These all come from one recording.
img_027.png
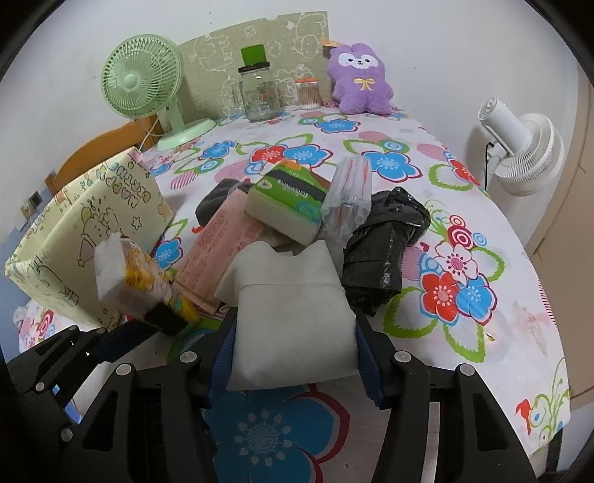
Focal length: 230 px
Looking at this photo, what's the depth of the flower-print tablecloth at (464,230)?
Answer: 6.5 in
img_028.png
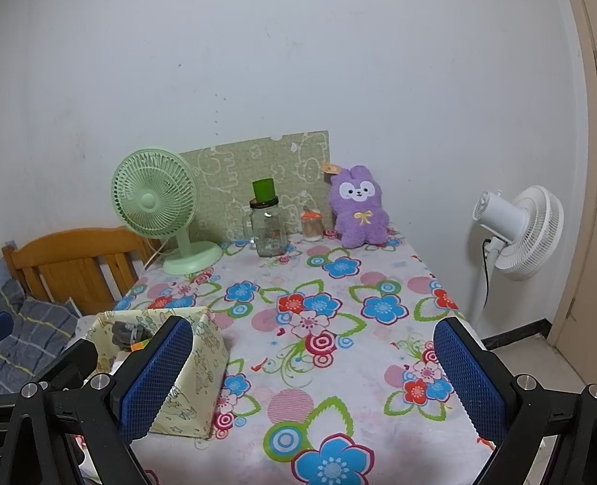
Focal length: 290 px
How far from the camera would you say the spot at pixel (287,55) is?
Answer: 25.9 in
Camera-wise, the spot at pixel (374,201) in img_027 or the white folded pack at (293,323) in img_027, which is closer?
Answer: The white folded pack at (293,323) in img_027
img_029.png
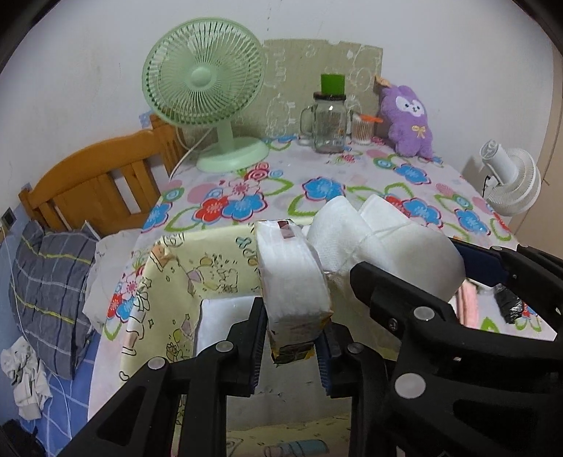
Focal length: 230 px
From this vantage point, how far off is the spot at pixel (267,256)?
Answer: 3.4 in
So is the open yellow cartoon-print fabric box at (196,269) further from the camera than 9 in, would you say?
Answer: No
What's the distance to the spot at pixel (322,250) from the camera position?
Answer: 4.4 in
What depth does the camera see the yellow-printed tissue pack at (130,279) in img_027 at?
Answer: 3.6 in
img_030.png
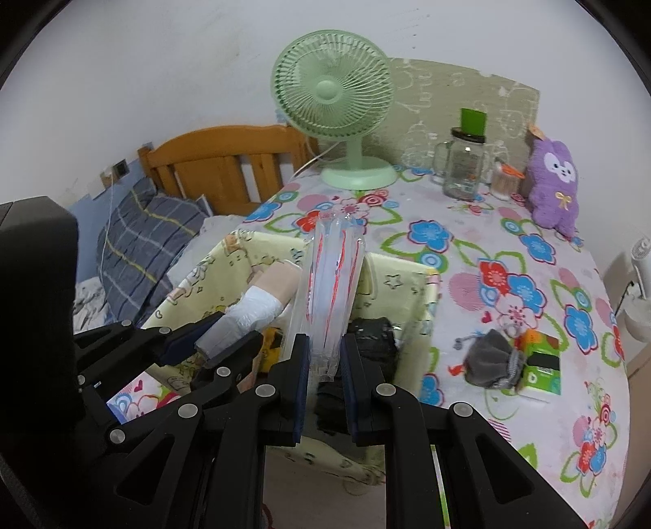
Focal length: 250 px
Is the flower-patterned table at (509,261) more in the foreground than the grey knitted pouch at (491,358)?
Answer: No
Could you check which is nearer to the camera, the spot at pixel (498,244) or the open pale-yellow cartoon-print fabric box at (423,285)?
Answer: The open pale-yellow cartoon-print fabric box at (423,285)
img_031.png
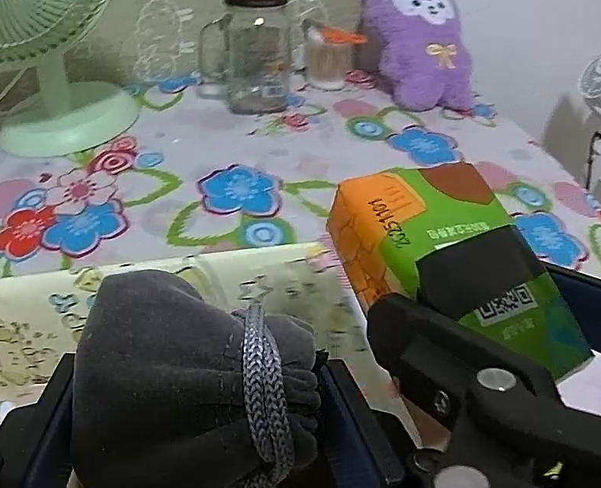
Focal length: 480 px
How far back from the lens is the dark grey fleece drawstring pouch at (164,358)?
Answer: 3.6 in
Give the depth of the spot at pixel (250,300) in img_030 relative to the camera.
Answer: 6.5 in
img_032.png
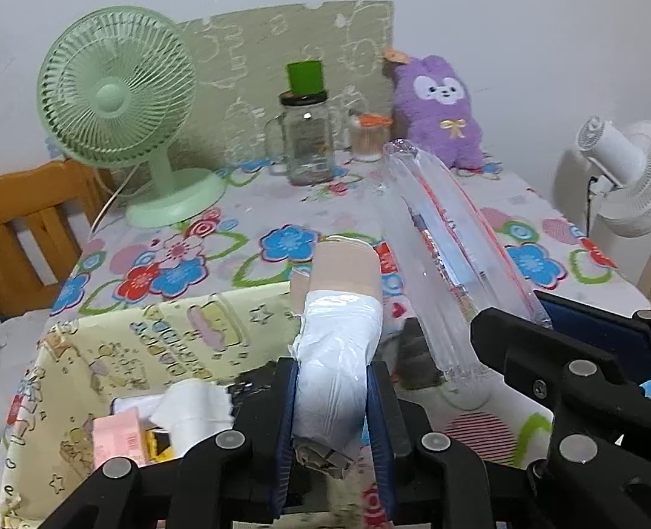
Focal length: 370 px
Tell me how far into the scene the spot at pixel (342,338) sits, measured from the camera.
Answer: 4.8 in
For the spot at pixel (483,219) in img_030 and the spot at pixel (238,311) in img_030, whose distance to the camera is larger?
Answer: The spot at pixel (483,219) in img_030
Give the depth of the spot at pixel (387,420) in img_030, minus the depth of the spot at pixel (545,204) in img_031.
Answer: -14.6 in
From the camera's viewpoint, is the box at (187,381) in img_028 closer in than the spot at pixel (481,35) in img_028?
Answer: Yes
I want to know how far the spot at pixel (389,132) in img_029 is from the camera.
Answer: 19.7 in
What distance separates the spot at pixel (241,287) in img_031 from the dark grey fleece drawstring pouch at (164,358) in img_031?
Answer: 4.7 in
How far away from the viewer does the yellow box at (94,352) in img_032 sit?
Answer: 9.1 in
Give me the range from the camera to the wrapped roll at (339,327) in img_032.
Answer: 5.0 in
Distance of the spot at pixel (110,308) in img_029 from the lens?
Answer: 8.7 in
